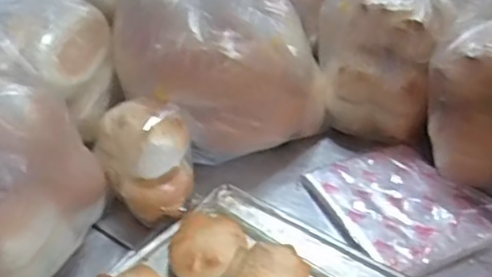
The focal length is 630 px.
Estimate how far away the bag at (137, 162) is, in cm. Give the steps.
Endpoints: (145, 98), (145, 225)
Actual size ≈ 13.8 cm
Size in the image = 225 - 98 = 127 px
Distance = focal length × actual size / size in the image = 630 × 13.8 / 127 = 68.5 cm
